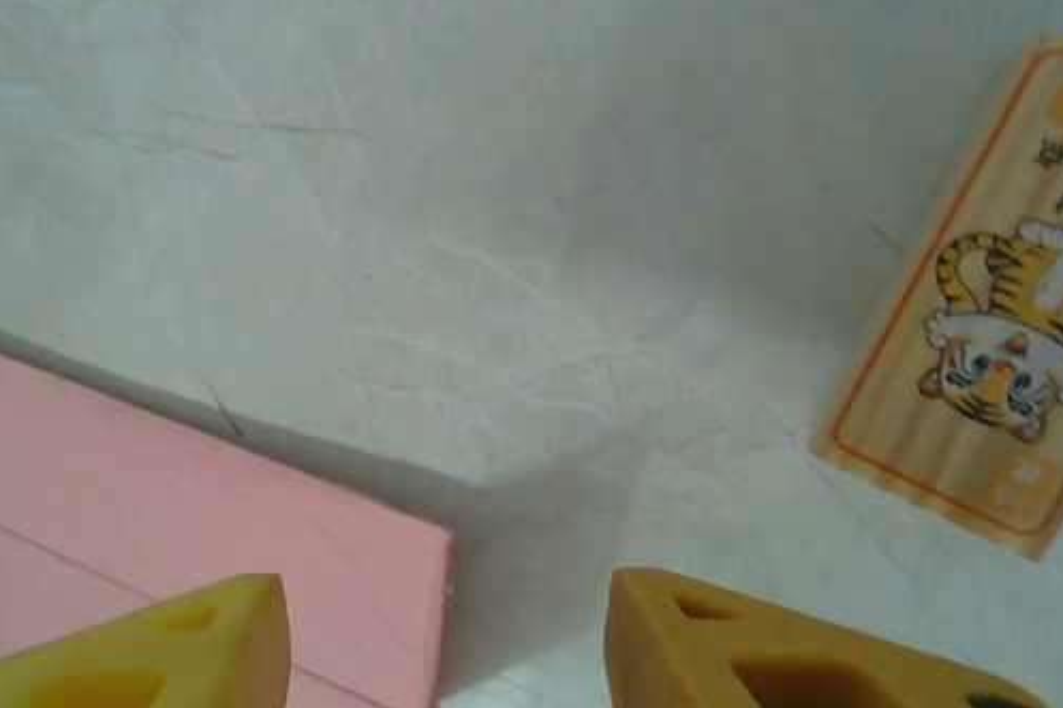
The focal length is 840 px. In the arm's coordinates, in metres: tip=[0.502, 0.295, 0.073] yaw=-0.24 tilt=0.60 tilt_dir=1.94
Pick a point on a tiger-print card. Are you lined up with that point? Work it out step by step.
Tiger-print card: at (1008, 354)
Spot straight below the gripper: (557, 514)
Offset right in the image ≈ 0.062 m
Offset up in the image ≈ 0.028 m
Image right, in the arm's axes = (cos(yaw), sin(yaw)) = (cos(-0.24), sin(-0.24)) = (0.971, -0.238)
Image up, in the arm's axes = (-sin(yaw), cos(yaw)) = (0.238, 0.971)
Move = offset right × image right + offset up × image up = 0.062 × (0.971, -0.238) + 0.028 × (0.238, 0.971) = (0.067, 0.012) m
New position = tip + move = (0.502, 0.295) + (0.067, 0.012) = (0.569, 0.307) m
Distance to move = √(0.067² + 0.012²) = 0.068 m
Lined up (within 0.02 m)? 0.068 ≥ 0.02, so no
